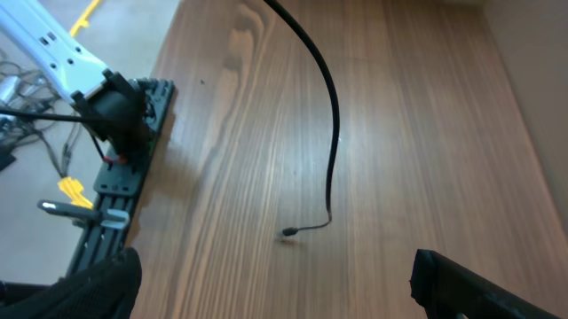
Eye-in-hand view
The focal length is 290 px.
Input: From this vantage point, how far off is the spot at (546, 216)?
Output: 51.3 cm
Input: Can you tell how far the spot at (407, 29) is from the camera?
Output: 72.1 cm
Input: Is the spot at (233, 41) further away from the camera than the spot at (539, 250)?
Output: Yes
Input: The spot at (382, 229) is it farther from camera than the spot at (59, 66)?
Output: Yes
